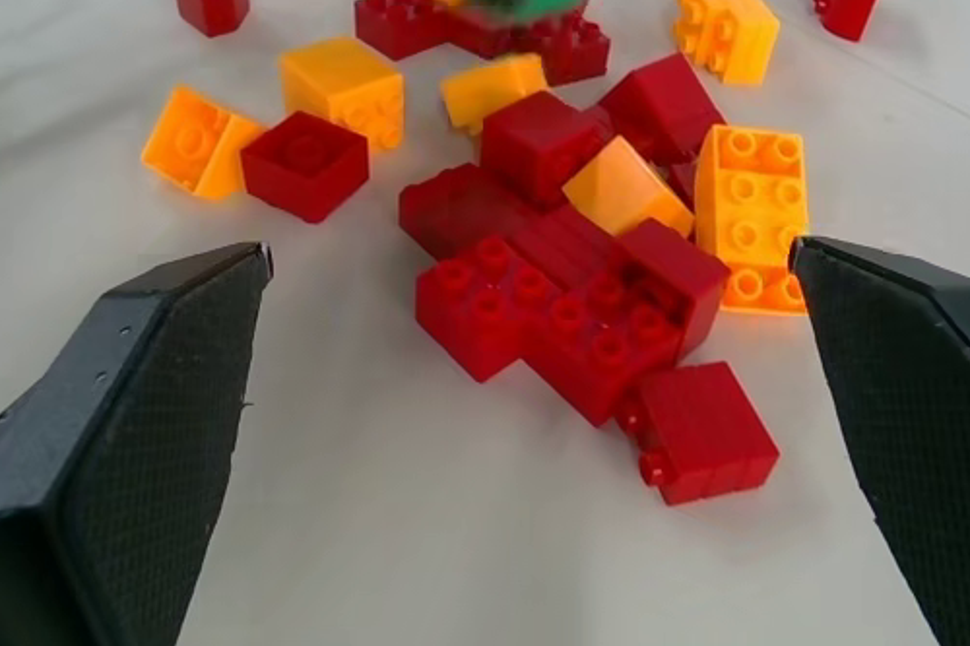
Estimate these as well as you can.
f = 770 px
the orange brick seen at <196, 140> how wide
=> It measures about 33 mm.
